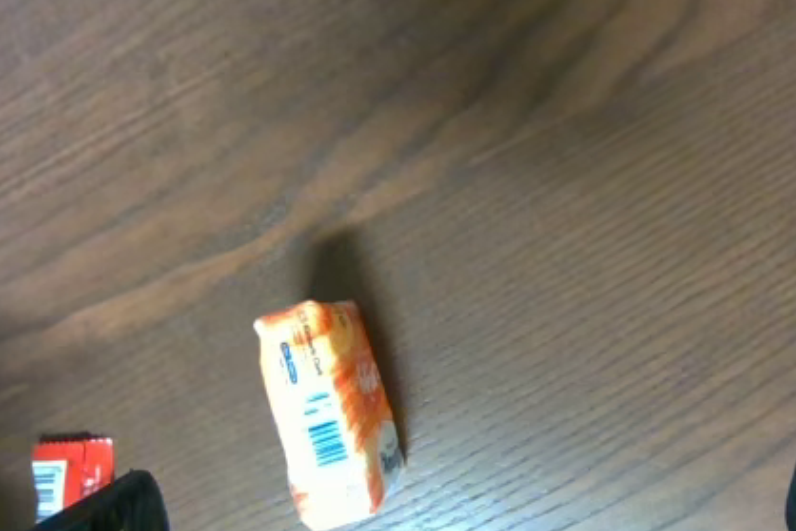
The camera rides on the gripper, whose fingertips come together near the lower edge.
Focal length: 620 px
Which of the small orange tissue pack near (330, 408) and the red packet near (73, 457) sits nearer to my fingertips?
small orange tissue pack
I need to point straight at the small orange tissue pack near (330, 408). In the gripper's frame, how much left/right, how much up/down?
4.5 cm left, 5.0 cm down
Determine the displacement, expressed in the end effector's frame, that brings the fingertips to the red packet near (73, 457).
17.1 cm left, 10.6 cm down, 14.0 cm forward
